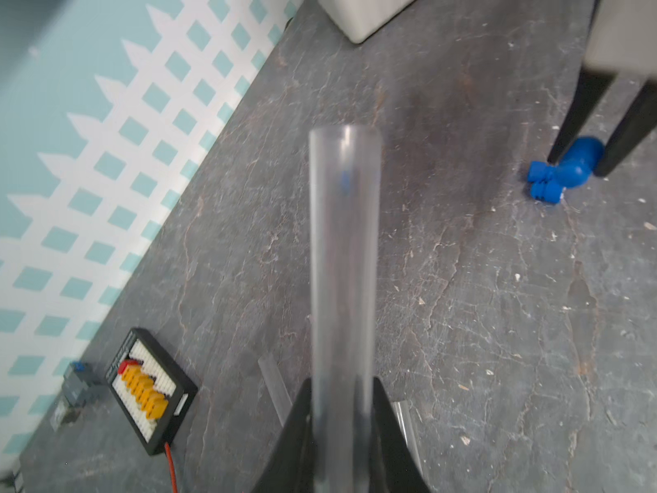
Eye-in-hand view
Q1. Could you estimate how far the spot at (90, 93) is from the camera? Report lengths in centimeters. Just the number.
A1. 38.8

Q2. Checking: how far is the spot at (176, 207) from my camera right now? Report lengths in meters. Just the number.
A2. 0.471

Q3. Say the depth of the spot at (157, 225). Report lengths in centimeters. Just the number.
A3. 50.3

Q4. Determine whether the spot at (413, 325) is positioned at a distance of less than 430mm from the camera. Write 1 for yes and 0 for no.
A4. 1

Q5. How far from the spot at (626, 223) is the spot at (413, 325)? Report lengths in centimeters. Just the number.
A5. 16.7

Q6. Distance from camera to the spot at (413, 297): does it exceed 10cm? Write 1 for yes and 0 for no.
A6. 1

